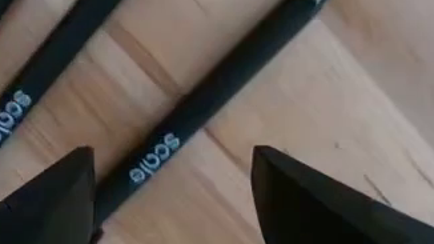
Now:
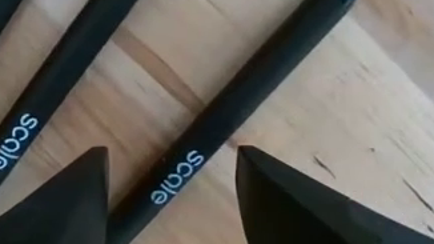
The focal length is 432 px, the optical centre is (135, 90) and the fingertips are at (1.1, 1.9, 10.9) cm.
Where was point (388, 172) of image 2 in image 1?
[351, 167]
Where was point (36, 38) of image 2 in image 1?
[33, 23]
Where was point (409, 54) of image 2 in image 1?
[372, 57]
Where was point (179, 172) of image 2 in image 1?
[156, 152]
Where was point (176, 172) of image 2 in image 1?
[154, 153]
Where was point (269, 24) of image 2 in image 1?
[246, 22]
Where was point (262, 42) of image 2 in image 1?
[240, 38]
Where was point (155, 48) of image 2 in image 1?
[139, 38]
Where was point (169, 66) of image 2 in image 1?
[152, 54]
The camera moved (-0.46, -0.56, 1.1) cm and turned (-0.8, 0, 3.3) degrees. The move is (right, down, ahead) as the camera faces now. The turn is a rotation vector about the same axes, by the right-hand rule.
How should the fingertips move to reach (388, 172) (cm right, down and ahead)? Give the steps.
Match in image 1: (351, 167)
Lens distortion: small
Corrected for the turn = (351, 167) rotated by (0.8, 0, -3.3) degrees = (354, 148)
Shift in x = 354 - 388 = -34 px
Pixels from centre = 354 - 135 = 219 px
Depth = (focal length · move right - pixels from centre · move ahead) / shift = (432 · (-0.46) - 219 · 1.1) / (-34) = (-198.72 - 240.9) / (-34) = -439.62 / (-34) = 12.9 cm
Right of the camera = (x - centre x) · depth / focal length = (388 - 135) · 12.9 / 432 = 7.6 cm
Down from the camera = (y - centre y) · depth / focal length = (172 - 90) · 12.9 / 432 = 2.4 cm
Offset = (right, down, depth) - fingertips = (7.6, 2.4, 12.9) - (1.1, 1.9, 10.9) = (6.5, 0.5, 2.0) cm
Between the fingers? no
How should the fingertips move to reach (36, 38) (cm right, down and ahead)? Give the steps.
Match in image 1: (33, 23)
Lens distortion: small
Corrected for the turn = (33, 23) rotated by (0.8, 0, -3.3) degrees = (29, 23)
Shift in y = 23 - 38 = -15 px
Pixels from centre = 23 - 90 = -67 px
Depth = (focal length · move down - pixels from centre · move ahead) / shift = (432 · (-0.56) - (-67) · 1.1) / (-15) = (-241.92 - (-73.7)) / (-15) = -168.22 / (-15) = 11.2 cm
Right of the camera = (x - centre x) · depth / focal length = (36 - 135) · 11.2 / 432 = -2.6 cm
Down from the camera = (y - centre y) · depth / focal length = (38 - 90) · 11.2 / 432 = -1.3 cm
Offset = (right, down, depth) - fingertips = (-2.6, -1.3, 11.2) - (1.1, 1.9, 10.9) = (-3.7, -3.2, 0.3) cm
Between the fingers? no
